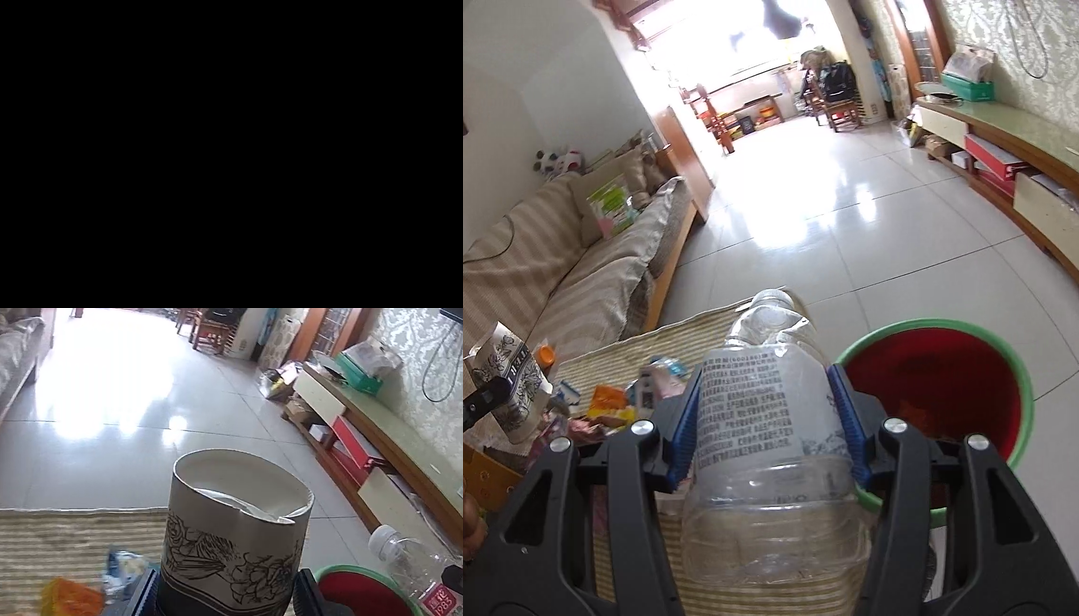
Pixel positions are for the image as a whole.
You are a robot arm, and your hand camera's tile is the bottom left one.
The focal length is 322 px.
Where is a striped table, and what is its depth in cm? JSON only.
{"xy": [9, 534], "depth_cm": 31.3}
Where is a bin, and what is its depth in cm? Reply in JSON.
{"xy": [373, 607], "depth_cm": 51.6}
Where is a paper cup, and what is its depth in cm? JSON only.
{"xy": [233, 565], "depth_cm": 8.7}
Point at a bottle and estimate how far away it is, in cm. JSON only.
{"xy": [436, 591], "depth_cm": 21.1}
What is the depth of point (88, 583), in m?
0.310
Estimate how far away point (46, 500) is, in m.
0.933
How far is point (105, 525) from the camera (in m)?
0.377
